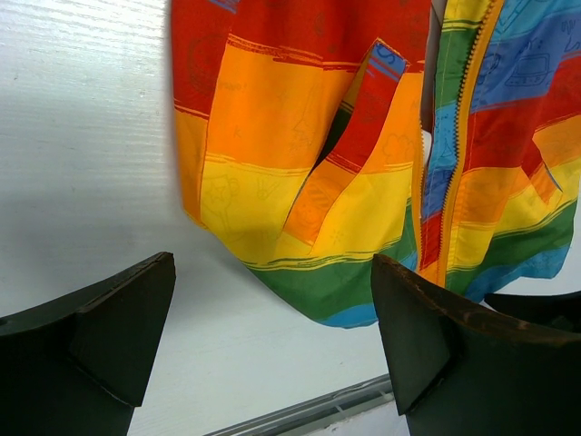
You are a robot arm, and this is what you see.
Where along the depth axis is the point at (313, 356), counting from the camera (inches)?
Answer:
around 12.6 inches
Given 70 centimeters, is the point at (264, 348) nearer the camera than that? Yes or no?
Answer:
yes
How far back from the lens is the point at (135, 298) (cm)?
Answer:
around 11.3 centimeters
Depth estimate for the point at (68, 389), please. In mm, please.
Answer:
around 79 millimeters
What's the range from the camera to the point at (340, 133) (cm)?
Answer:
around 19.6 centimeters
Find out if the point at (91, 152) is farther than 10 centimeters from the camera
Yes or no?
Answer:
yes
